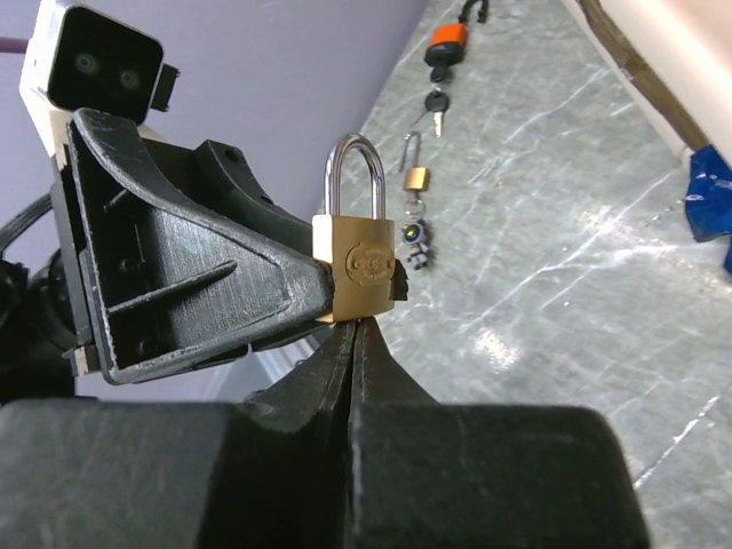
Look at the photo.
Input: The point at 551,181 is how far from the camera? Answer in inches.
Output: 16.8
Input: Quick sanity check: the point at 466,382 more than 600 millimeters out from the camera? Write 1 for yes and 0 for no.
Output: 0
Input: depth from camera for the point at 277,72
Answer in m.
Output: 0.570
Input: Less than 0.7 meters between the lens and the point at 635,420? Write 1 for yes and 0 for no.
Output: 1
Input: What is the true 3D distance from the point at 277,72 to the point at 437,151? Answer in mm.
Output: 230
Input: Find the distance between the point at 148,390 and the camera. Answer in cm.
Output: 73.5
